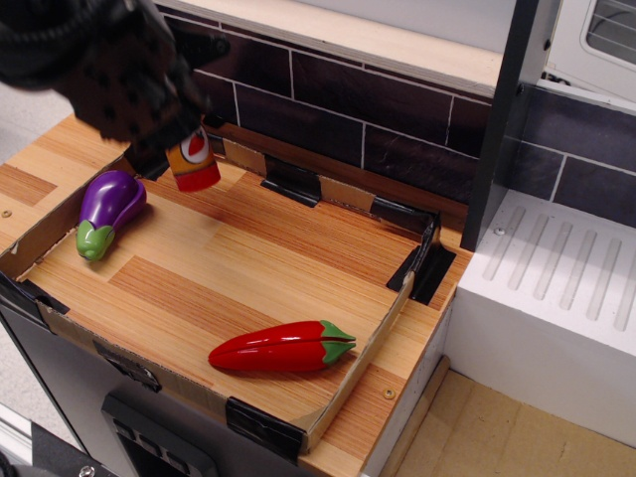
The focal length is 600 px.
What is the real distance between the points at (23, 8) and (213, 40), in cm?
21.1
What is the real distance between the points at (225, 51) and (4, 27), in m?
0.22
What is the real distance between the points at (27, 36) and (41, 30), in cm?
0.6
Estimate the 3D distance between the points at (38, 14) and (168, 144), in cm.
13.9
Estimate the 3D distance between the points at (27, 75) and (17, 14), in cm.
2.9
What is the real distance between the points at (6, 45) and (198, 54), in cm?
19.6
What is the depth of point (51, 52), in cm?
20.0
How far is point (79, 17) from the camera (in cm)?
20.0
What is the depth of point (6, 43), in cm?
19.9
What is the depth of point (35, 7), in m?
0.19
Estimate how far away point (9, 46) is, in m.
0.20
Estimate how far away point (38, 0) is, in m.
0.19
